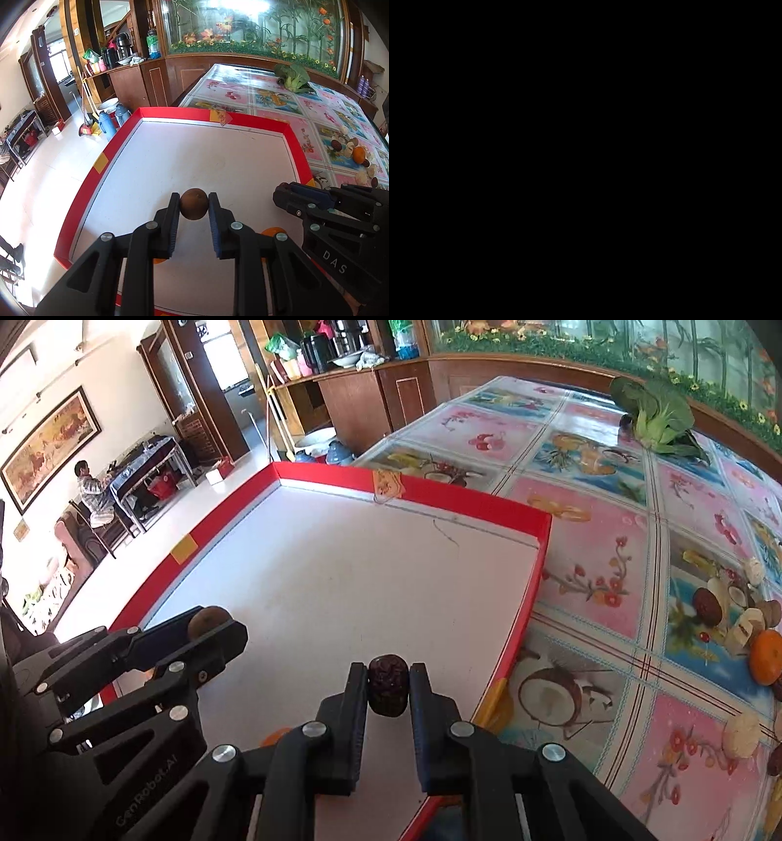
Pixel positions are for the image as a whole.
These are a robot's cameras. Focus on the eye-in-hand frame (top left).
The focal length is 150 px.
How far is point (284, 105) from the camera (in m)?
0.300
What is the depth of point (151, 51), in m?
1.064
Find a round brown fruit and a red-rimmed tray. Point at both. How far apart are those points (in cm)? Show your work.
Round brown fruit: pixel (194, 204), depth ≈ 10.6 cm
Red-rimmed tray: pixel (250, 119), depth ≈ 21.7 cm
Gap across the image ≈ 13.2 cm
Depth gap = 21.7 - 10.6 = 11.1 cm
Total distance = √(gap across the image² + depth gap²) = √(13.2² + 11.1²) = 17.2 cm
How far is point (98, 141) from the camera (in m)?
1.529
